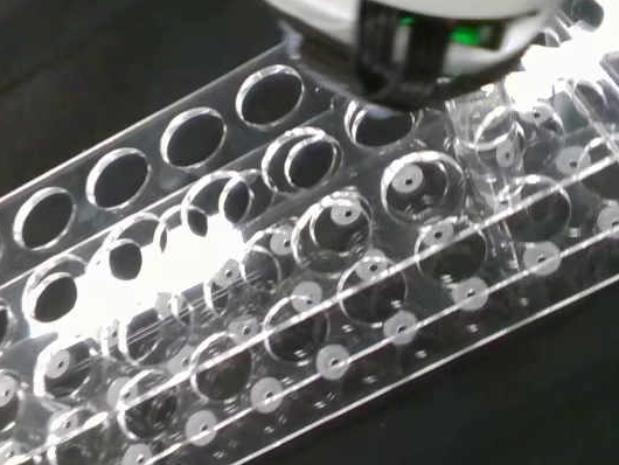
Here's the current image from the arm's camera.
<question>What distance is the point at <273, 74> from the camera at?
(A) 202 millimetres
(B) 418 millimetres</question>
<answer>(A)</answer>
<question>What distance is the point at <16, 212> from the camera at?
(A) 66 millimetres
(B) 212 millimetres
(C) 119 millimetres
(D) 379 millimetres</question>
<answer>(B)</answer>
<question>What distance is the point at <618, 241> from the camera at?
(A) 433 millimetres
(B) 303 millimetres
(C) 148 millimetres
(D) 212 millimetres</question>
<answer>(D)</answer>
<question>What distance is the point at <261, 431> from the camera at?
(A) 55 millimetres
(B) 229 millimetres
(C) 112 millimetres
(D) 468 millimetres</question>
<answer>(B)</answer>
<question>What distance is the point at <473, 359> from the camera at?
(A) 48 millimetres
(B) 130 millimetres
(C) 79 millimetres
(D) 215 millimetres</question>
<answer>(D)</answer>
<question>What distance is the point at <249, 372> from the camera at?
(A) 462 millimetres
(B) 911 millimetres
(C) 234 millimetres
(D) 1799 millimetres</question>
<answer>(C)</answer>
